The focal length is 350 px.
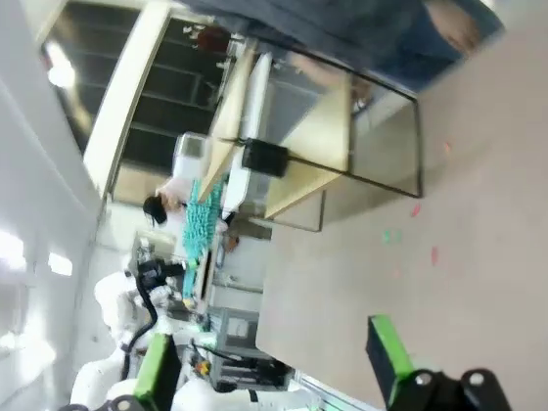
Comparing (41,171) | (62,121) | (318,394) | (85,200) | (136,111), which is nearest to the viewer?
(318,394)

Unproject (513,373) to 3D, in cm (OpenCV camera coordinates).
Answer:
(30.1, 20.3, 33.1)

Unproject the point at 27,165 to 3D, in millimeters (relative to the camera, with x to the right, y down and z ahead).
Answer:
(-2230, -389, 2652)

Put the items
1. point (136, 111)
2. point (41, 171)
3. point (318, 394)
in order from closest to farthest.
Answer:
point (318, 394), point (41, 171), point (136, 111)

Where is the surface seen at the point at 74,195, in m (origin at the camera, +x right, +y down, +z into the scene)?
(-2.632, -0.161, 4.165)

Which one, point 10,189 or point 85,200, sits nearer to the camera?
point 10,189

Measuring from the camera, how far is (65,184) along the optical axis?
12.146 ft

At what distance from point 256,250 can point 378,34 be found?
4.036 metres

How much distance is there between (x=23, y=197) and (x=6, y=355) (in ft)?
5.084

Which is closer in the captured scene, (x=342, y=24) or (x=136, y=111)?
(x=342, y=24)

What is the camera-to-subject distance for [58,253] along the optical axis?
380.8cm

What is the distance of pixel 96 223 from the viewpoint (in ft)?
17.931

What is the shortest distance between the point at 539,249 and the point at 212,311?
2.437m

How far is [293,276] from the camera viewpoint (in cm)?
106.3

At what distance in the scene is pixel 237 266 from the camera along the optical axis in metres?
4.412

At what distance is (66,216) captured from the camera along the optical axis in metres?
3.935

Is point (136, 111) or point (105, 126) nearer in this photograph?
point (105, 126)

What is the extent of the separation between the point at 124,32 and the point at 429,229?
265.47 inches

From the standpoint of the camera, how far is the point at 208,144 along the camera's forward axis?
2.669ft

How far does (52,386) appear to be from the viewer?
3.802m

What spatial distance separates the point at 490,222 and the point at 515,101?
18.2cm

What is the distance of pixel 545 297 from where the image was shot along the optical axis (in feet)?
1.055

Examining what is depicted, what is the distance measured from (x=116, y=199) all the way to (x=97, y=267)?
124.6 cm
